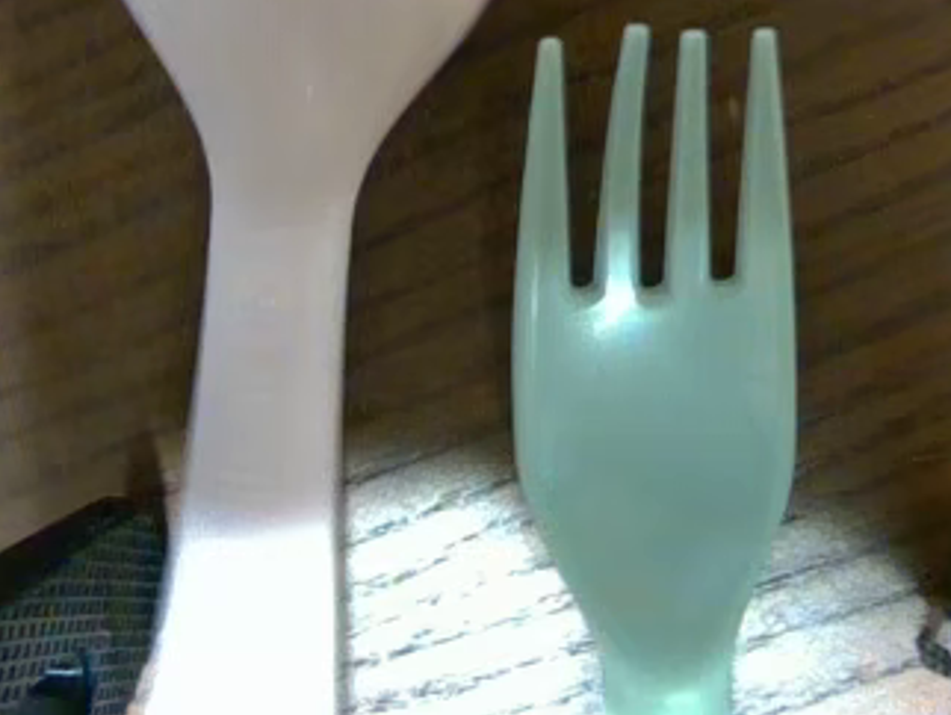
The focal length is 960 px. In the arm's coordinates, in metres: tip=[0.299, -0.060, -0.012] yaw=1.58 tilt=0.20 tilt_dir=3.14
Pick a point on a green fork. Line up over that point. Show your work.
Green fork: pixel (648, 388)
Where the gripper would land: (547, 574)
Gap right in the image ≈ 0.009 m
Gap up in the image ≈ 0.023 m
Image right, in the arm's axes = (cos(yaw), sin(yaw)) = (cos(1.58), sin(1.58)) = (-0.009, 1.000)
Image up, in the arm's axes = (-sin(yaw), cos(yaw)) = (-1.000, -0.009)
Move = gap right × image right + gap up × image up = 0.009 × (-0.009, 1.000) + 0.023 × (-1.000, -0.009) = (-0.023, 0.009) m
New position = tip + move = (0.299, -0.060) + (-0.023, 0.009) = (0.276, -0.051) m
Length of the move = √((-0.023)² + 0.009²) = 0.025 m
Lined up already (within 0.02 m)? 0.025 ≥ 0.02, so no
